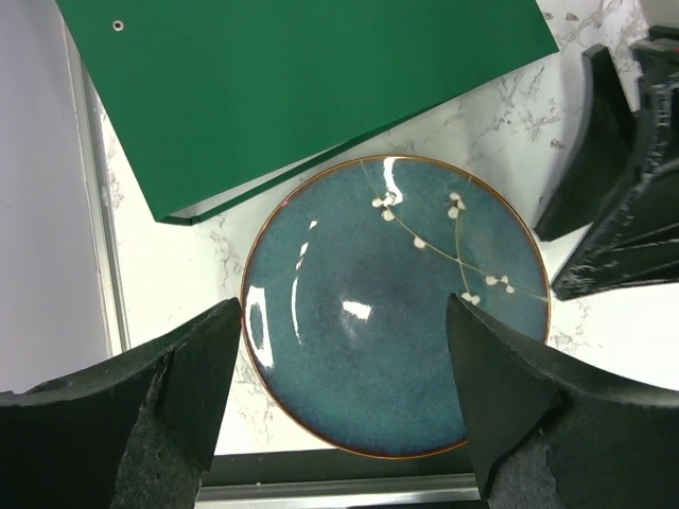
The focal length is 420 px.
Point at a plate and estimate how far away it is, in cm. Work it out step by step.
Location: (357, 262)
Edge pixels: (295, 419), (483, 182)
Size in the image = √((483 − 295)² + (419 − 182)²) = 303 px
True size ≈ 21.4 cm
Depth = focal length × true size / size in the image = 420 × 21.4 / 303 = 29.7 cm
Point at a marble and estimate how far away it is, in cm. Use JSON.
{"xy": [510, 132], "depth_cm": 30.2}
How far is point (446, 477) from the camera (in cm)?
32.7
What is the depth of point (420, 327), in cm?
30.8
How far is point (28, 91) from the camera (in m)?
0.322
